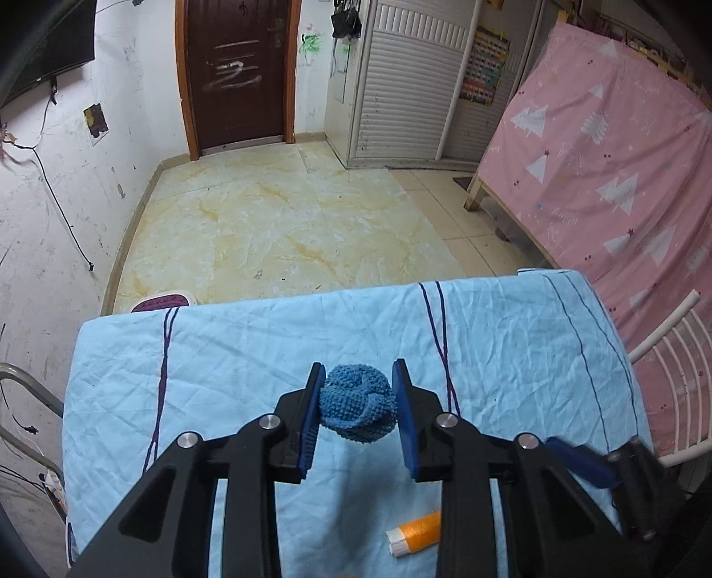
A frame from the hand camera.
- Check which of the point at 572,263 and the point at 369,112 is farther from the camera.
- the point at 369,112
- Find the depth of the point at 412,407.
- 0.09m
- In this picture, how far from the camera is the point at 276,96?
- 1.64m
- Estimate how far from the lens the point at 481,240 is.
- 1.50m
